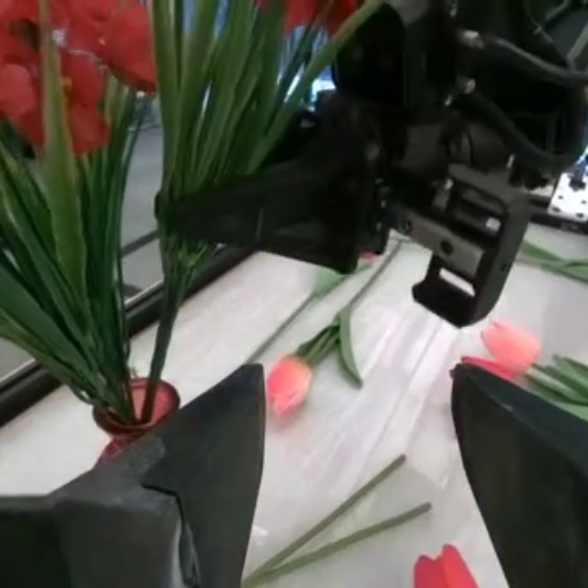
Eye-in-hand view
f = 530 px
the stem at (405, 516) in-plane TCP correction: 1.8 in to the right; 6.9 in down
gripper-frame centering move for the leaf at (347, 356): 0.7 in to the right; 5.4 in down
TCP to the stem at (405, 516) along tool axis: 6.2 in
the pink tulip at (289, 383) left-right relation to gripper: left
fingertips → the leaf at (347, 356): 12.9 in
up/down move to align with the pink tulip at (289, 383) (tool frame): 5.1 in down
